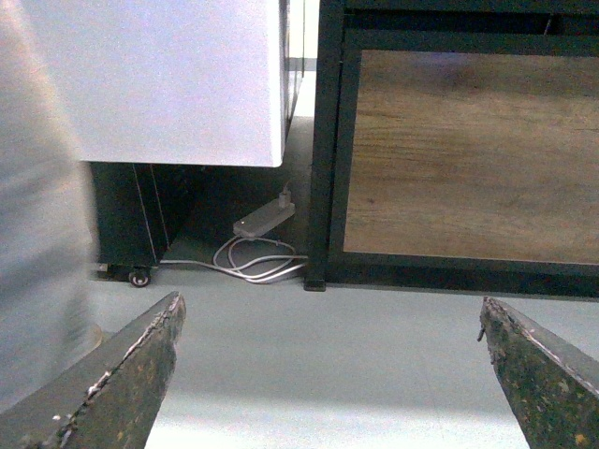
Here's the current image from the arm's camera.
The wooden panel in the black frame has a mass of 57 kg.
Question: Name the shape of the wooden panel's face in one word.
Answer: Rectangular

Question: Of pixel (x=500, y=223) and pixel (x=371, y=416), which lies nearer to the camera?
Answer: pixel (x=371, y=416)

Question: Is the small caster wheel at (x=140, y=278) in front of pixel (x=101, y=382), as seen from the camera?
Answer: Nope.

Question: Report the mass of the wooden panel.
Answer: The wooden panel has a mass of 57 kg.

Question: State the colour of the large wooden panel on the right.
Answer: The wooden panel is brown.

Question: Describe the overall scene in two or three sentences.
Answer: The view is low over a smooth, pale grey floor, facing furniture with a black frame and a wooden panel on the right. A white panel hangs at the upper left, and a pale adapter or power strip with a coiled cable lies on the floor behind it. Dark speckled gripper fingers show at the bottom corners, and a blurry pale object fills the left edge.

